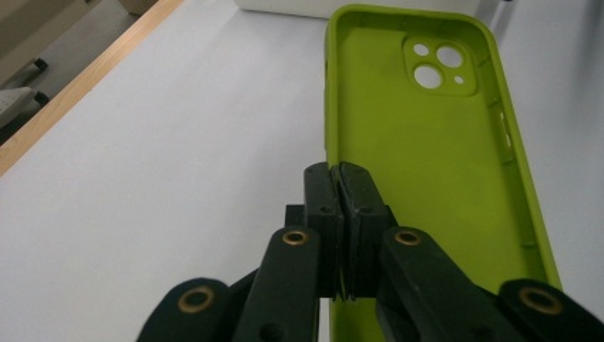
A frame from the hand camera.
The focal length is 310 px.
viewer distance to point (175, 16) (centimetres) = 41
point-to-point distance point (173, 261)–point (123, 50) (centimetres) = 36
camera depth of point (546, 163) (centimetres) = 19
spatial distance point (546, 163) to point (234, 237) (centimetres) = 21
